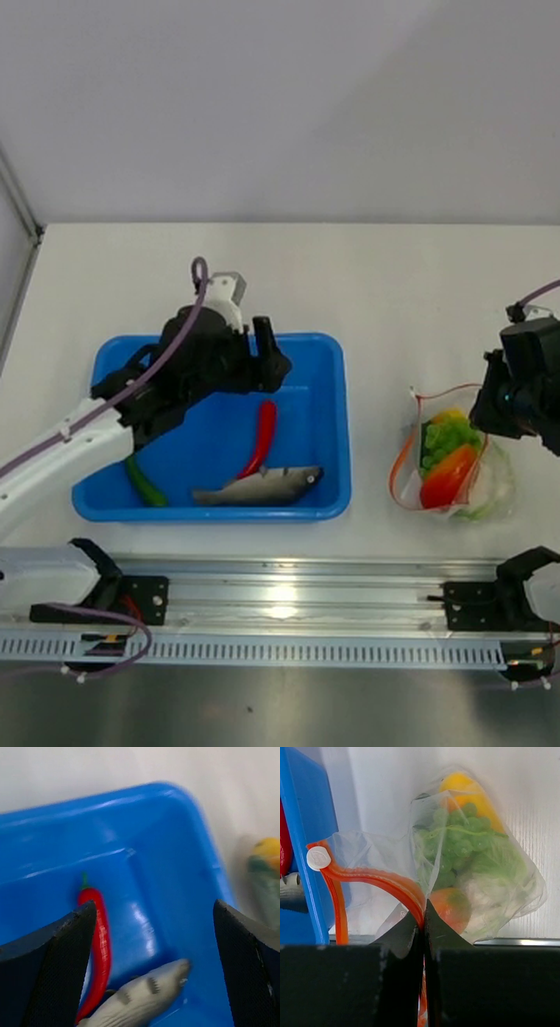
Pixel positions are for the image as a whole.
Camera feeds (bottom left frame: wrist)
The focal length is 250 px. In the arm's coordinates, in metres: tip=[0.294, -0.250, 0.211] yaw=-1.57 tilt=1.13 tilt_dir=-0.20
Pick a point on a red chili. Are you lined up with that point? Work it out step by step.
Red chili: pixel (98, 944)
Where the gripper would land if it went straight down: (96, 913)
Gap right in the picture ≈ 0.001 m
Gap up in the picture ≈ -0.037 m
Picture right, in the arm's axes = (cos(yaw), sin(yaw)) = (cos(-1.57), sin(-1.57)) = (0.001, -1.000)
Picture up, in the arm's axes = (-sin(yaw), cos(yaw)) = (1.000, 0.001)
Move = gap right × picture right + gap up × picture up = 0.001 × (0.001, -1.000) + (-0.037) × (1.000, 0.001) = (-0.037, -0.001) m
Target = tip + move = (0.294, -0.250) + (-0.037, -0.001) = (0.257, -0.251) m
Length of the move = √((-0.037)² + (-0.001)²) = 0.037 m
Lined up (within 0.02 m)? 0.037 ≥ 0.02, so no
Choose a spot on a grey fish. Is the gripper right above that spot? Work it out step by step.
Grey fish: pixel (142, 998)
Where the gripper would land if it went straight down: (96, 913)
Gap right in the picture ≈ 0.051 m
Gap up in the picture ≈ -0.100 m
Picture right, in the arm's axes = (cos(yaw), sin(yaw)) = (cos(-1.57), sin(-1.57)) = (0.001, -1.000)
Picture up, in the arm's axes = (-sin(yaw), cos(yaw)) = (1.000, 0.001)
Move = gap right × picture right + gap up × picture up = 0.051 × (0.001, -1.000) + (-0.100) × (1.000, 0.001) = (-0.100, -0.051) m
Target = tip + move = (0.294, -0.250) + (-0.100, -0.051) = (0.194, -0.301) m
Length of the move = √((-0.100)² + (-0.051)²) = 0.112 m
Lined up (within 0.02 m)? 0.112 ≥ 0.02, so no
